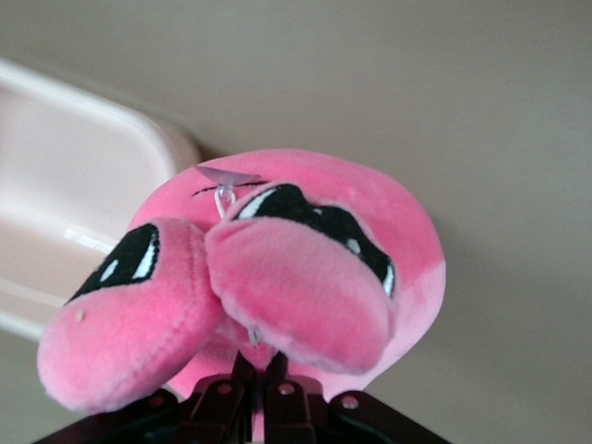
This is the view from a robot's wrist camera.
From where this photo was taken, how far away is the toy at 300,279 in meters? 0.116 m
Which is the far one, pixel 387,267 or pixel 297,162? pixel 297,162
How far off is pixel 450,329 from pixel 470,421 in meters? 0.149 m
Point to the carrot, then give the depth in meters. not in this picture
